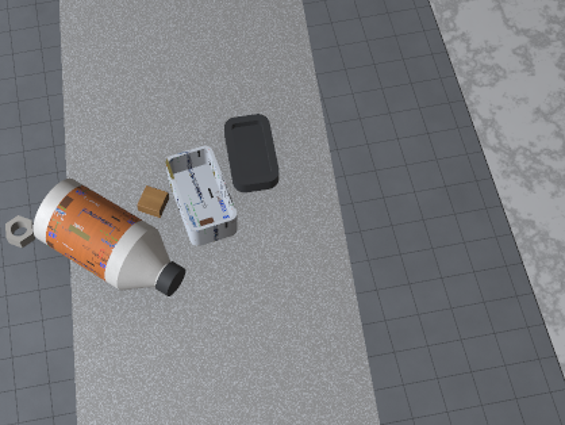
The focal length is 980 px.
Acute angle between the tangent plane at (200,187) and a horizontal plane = 0°
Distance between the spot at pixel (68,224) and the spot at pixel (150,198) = 3.9 inches
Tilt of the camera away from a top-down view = 28°
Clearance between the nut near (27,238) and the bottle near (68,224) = 0.5 inches
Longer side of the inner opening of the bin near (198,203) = 3.2 inches
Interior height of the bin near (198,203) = 1.2 inches
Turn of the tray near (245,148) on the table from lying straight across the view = 80°
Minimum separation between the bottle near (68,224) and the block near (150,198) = 0.9 inches
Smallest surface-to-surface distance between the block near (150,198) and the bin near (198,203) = 0.2 inches
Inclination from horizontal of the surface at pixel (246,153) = 0°
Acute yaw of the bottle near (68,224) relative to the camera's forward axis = 61°
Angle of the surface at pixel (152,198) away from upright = 90°
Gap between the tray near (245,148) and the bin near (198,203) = 0.5 inches
